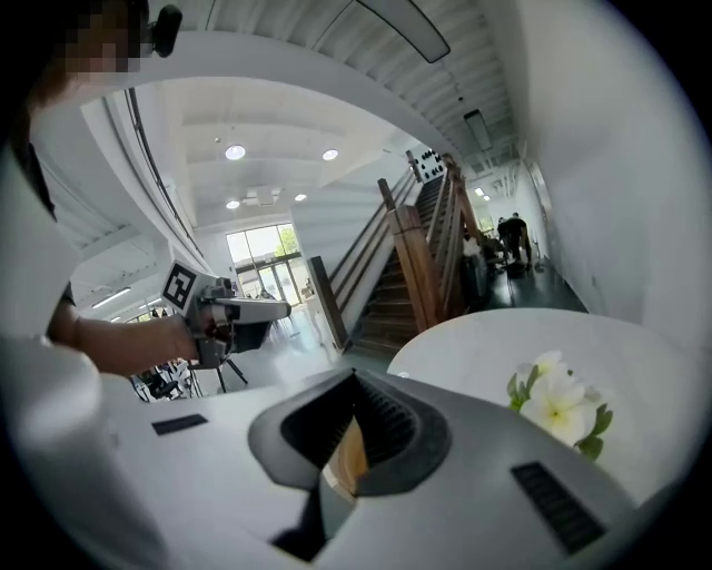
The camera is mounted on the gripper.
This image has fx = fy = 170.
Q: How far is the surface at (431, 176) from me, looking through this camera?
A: 566.4 cm.
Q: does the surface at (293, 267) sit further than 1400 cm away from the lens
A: No.
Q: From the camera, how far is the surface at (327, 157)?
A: 506.6 cm.
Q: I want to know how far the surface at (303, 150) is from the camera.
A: 473.8 cm.
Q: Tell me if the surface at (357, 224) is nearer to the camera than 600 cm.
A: Yes.
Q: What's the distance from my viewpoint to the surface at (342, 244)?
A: 246.6 cm.
